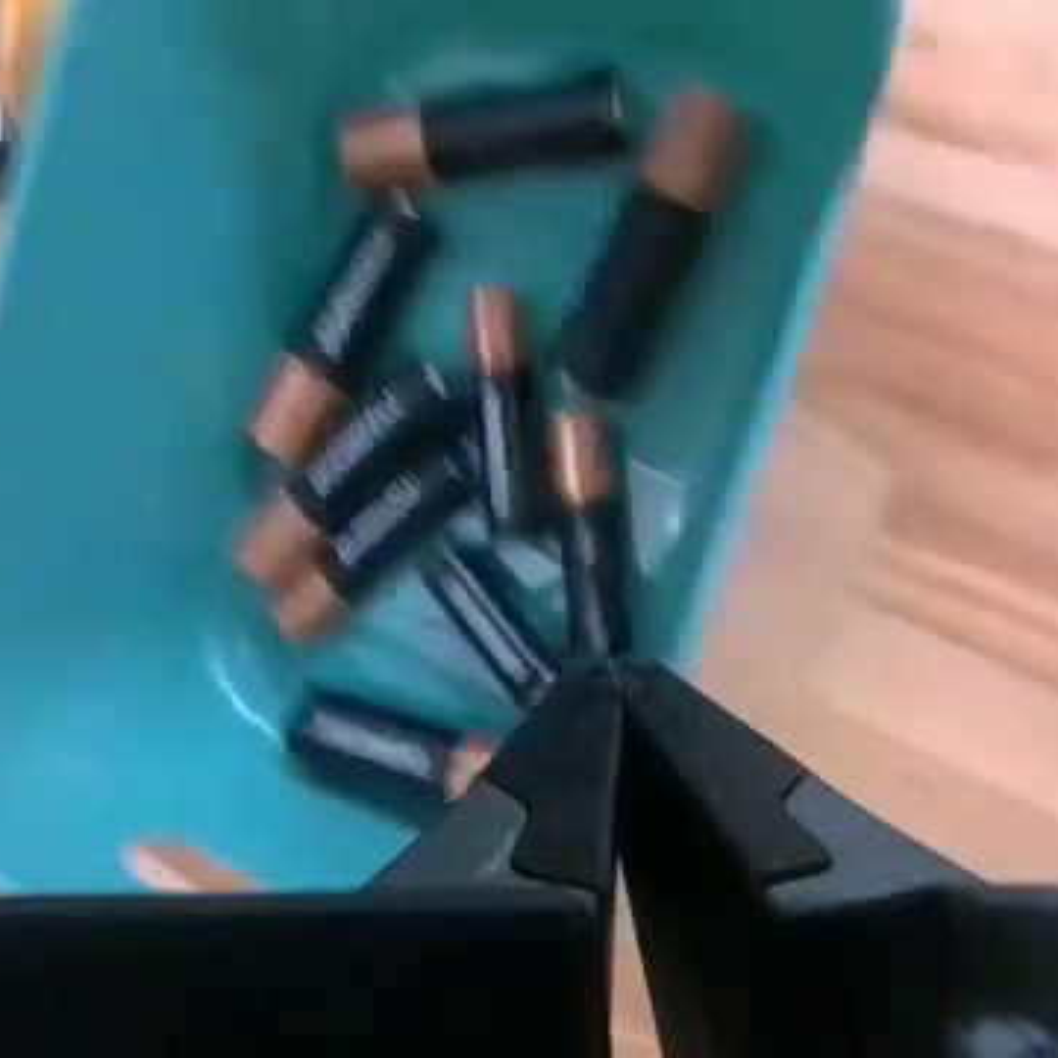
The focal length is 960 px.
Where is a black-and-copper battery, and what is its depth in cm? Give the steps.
Position in the image: (333, 342)
Edge pixels: (311, 314), (381, 350)
Apparent span = sqrt((381 - 311)**2 + (350 - 314)**2) = 79 px
Actual span ~ 1.4 cm
Distance from the camera = focal length * actual span / apparent span = 960 * 1.4 / 79 = 17.0 cm
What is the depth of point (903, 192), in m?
0.152
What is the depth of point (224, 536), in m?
0.180
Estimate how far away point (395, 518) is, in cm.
16.5
